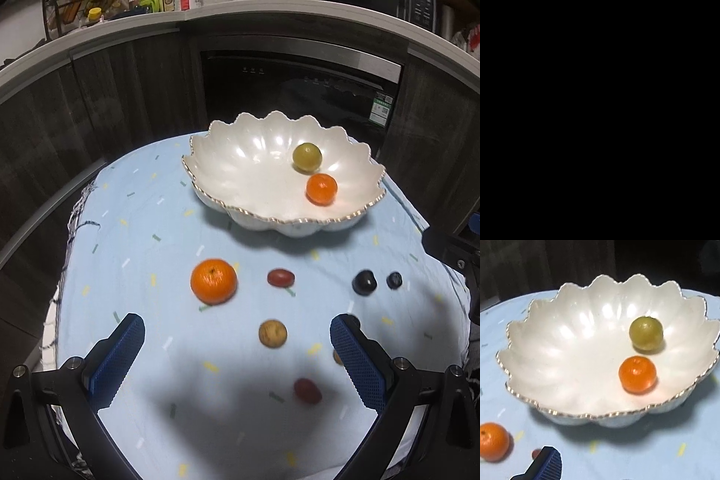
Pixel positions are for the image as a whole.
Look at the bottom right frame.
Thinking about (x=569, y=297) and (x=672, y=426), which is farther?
(x=569, y=297)

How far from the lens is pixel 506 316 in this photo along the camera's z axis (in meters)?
0.50

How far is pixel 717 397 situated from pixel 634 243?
1.889ft

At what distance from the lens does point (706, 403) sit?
0.28 m

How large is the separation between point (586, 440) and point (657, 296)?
248 mm

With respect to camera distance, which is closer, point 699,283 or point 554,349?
point 554,349

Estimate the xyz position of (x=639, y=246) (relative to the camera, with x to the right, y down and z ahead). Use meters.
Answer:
(0.105, -0.332, 0.683)

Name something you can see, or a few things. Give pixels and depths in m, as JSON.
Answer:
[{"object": "scalloped white bowl", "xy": [567, 357], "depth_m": 0.374}, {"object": "small orange", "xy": [637, 375], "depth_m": 0.288}, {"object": "green fruit", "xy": [646, 333], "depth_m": 0.331}]

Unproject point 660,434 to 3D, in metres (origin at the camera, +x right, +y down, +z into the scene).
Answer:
(0.065, 0.081, 0.262)

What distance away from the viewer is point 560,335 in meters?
0.40

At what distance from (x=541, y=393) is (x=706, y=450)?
0.671ft

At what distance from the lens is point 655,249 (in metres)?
0.64

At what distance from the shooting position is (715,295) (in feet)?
1.75

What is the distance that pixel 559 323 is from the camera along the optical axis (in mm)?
406

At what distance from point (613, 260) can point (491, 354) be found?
579 mm

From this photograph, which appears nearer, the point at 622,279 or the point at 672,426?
the point at 672,426

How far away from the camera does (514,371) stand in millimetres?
303

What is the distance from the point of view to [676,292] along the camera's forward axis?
365 millimetres
